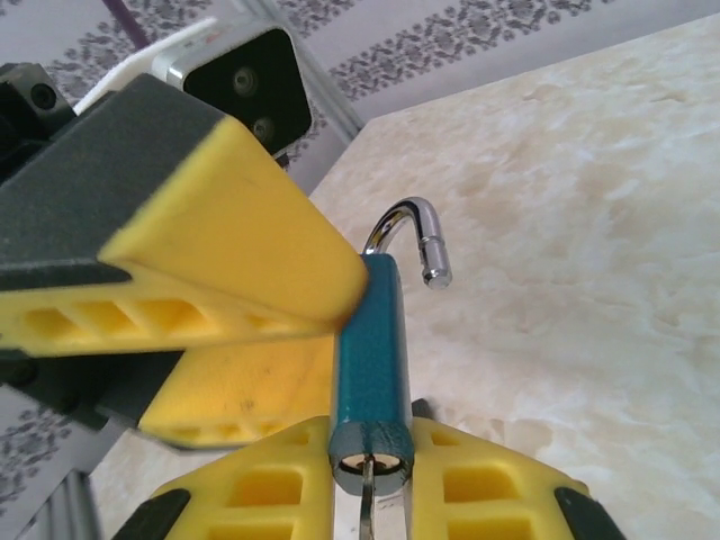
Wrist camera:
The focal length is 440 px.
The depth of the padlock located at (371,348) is 7.2 cm.
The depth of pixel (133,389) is 12.0 cm.
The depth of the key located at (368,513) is 7.3 cm.
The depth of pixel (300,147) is 81.2 cm.
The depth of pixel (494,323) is 32.9 cm.
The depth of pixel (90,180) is 7.2 cm.
